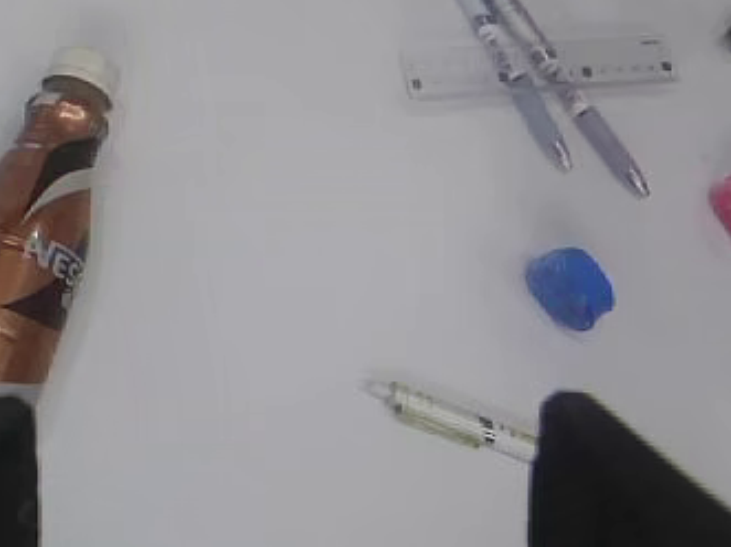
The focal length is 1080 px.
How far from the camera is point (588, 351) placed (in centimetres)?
55.9

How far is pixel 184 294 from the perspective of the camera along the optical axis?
19.60 inches

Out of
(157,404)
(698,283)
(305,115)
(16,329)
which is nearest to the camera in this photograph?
(16,329)

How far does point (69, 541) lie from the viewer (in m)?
0.454

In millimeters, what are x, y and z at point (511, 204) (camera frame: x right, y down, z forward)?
(75, -36, 568)

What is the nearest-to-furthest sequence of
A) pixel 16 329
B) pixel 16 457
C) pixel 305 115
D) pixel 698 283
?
pixel 16 457
pixel 16 329
pixel 305 115
pixel 698 283

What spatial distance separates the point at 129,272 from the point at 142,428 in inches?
2.80

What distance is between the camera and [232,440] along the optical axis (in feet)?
1.601

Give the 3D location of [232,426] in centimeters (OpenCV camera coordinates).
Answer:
(-5.9, 6.9, 48.9)

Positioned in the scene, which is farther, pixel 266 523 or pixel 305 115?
pixel 305 115

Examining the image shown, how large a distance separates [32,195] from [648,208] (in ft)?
1.076

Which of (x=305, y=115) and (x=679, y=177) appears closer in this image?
(x=305, y=115)

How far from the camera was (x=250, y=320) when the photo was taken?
1.658ft

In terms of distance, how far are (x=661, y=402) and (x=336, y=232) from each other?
183mm

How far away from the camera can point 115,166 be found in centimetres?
50.4

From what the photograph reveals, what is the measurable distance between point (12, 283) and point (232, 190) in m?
0.133

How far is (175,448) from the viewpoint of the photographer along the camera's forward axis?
1.569 feet

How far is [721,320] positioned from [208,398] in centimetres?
27.4

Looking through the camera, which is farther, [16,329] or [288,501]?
[288,501]

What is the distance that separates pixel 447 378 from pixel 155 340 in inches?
5.55

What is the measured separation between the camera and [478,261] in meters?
0.553

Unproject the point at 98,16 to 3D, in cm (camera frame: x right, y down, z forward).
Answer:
(-13.2, -12.7, 52.2)

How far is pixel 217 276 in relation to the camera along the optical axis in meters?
0.506
